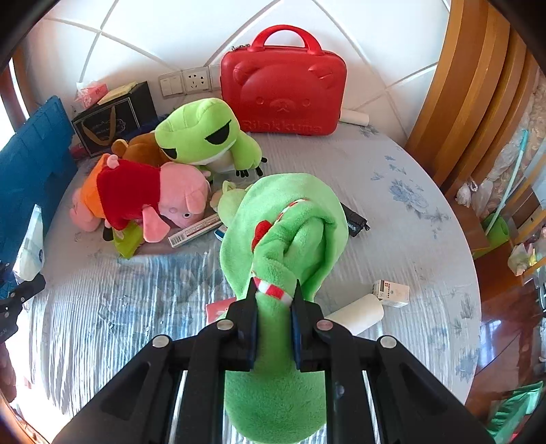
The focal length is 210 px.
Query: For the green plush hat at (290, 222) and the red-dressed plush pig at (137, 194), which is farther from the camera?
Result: The red-dressed plush pig.
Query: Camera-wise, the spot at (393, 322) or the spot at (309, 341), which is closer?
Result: The spot at (309, 341).
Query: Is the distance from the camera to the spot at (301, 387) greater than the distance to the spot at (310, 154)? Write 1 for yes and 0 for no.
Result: 0
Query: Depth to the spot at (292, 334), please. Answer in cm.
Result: About 8.5 centimetres.
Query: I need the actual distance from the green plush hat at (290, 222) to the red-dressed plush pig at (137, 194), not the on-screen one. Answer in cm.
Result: About 22.8 centimetres.
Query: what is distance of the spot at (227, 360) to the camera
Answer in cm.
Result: About 6.5 centimetres.
